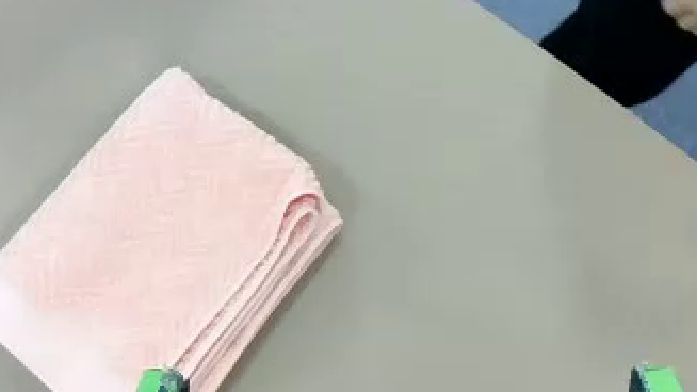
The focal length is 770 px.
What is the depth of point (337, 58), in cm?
69.7
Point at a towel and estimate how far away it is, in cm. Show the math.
Position in the image: (160, 246)
Endpoints: (66, 179), (250, 340)
Span in the image = sqrt((250 - 66)^2 + (340 - 179)^2) = 244 px
Real span ≈ 19.9 cm
Depth = focal length * real span / span in the image = 770 * 19.9 / 244 = 62.8 cm
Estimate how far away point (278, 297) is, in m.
0.61
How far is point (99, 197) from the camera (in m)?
0.59
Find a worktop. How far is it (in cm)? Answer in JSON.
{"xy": [548, 282], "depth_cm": 64.8}
